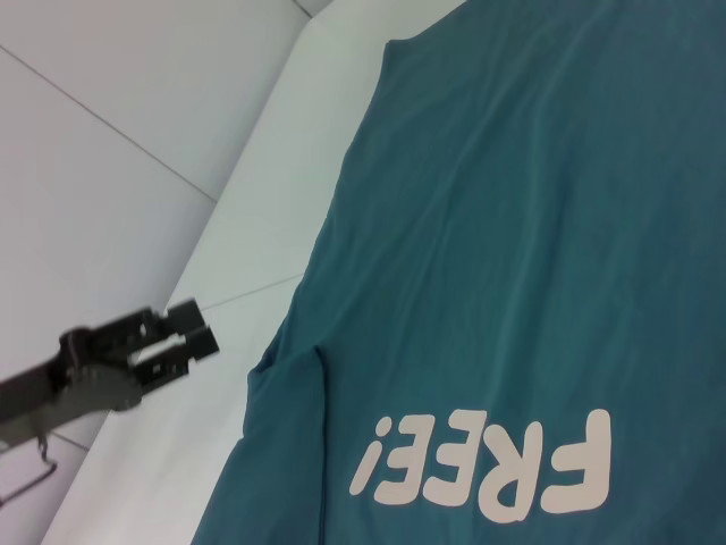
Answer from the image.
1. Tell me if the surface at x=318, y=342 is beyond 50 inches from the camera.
No.
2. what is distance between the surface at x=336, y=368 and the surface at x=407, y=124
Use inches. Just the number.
10.3
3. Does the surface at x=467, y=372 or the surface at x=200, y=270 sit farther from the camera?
surface at x=200, y=270
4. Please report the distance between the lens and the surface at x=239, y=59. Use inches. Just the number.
42.2
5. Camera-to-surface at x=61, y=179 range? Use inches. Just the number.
34.4
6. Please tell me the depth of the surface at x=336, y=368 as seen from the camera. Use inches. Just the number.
19.8
